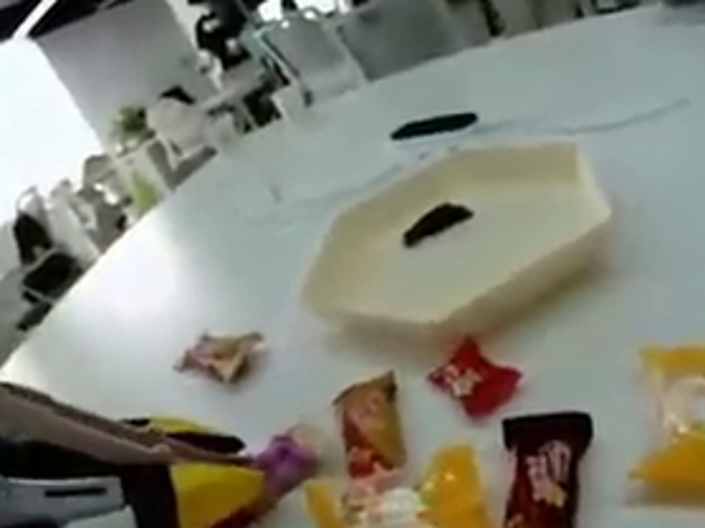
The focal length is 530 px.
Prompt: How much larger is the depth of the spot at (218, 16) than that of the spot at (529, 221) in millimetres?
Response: The depth gap between the spot at (529, 221) and the farther spot at (218, 16) is 3586 millimeters.

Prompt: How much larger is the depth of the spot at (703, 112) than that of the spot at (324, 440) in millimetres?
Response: The depth gap between the spot at (324, 440) and the farther spot at (703, 112) is 123 millimeters.

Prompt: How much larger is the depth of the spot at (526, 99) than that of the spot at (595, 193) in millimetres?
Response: The depth gap between the spot at (595, 193) and the farther spot at (526, 99) is 297 millimeters.

